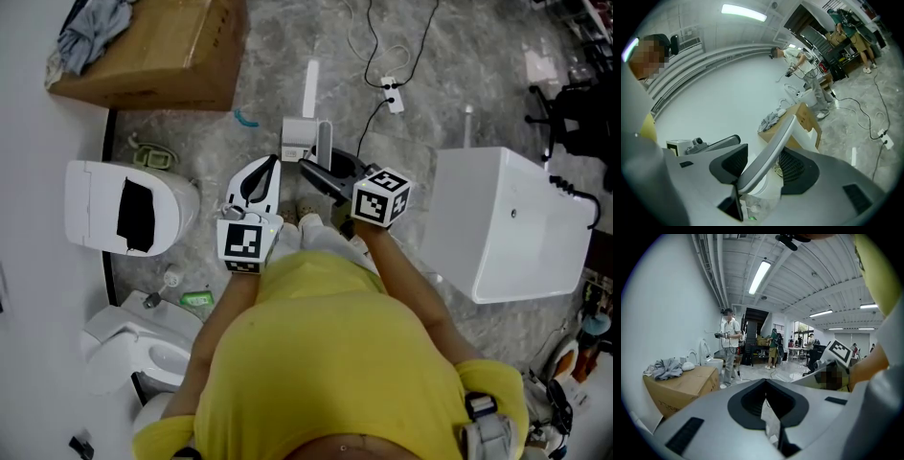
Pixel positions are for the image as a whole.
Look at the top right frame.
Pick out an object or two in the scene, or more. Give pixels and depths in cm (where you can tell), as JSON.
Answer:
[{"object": "box", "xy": [809, 117], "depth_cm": 76.8}, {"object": "cloth", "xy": [771, 119], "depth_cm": 104.3}, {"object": "power strip", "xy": [885, 141]}]

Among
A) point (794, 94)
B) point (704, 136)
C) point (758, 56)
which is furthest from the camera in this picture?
point (758, 56)

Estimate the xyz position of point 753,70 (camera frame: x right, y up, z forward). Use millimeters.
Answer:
(-298, 1215, 1742)

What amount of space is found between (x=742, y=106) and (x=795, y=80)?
7.921 feet

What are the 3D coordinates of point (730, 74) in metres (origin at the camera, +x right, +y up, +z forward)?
(-0.819, 0.935, 1.443)

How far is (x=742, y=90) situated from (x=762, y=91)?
473 mm

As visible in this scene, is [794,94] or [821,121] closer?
[821,121]

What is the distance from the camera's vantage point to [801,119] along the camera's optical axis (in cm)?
69.8

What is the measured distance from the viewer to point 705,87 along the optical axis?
1.132 m

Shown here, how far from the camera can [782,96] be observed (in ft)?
5.960

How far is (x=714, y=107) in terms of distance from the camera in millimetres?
1118

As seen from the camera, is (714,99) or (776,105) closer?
(714,99)

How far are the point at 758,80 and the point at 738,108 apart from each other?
95.3cm

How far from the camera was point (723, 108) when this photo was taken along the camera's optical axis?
1177mm

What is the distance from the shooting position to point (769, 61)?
2223 millimetres

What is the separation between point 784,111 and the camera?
1.049m

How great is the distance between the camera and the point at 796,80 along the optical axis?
2.493m

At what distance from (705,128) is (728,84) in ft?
3.455
